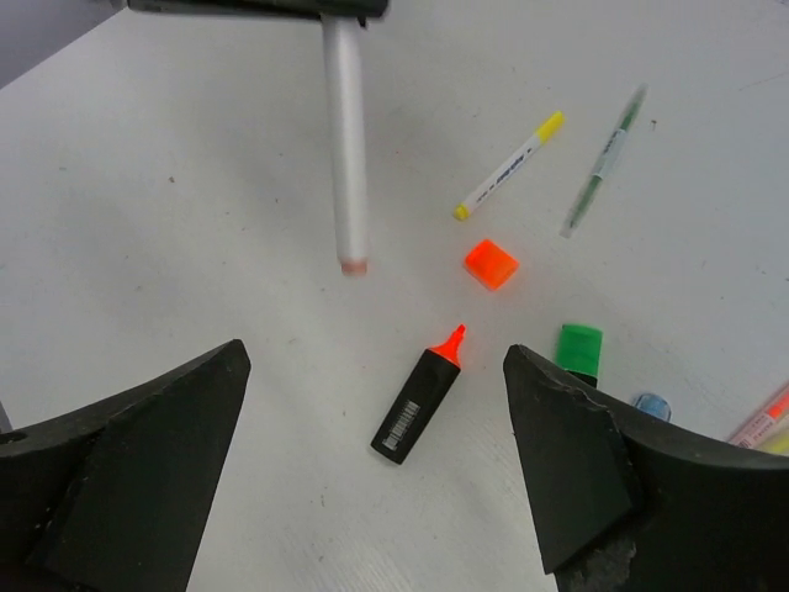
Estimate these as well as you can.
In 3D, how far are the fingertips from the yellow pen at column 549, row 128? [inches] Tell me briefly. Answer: 12 inches in a straight line.
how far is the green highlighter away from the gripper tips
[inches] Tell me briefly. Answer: 8 inches in a straight line.
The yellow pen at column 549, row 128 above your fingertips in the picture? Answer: Yes.
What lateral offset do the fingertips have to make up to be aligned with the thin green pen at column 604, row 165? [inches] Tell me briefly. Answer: 6 inches to the right, approximately.
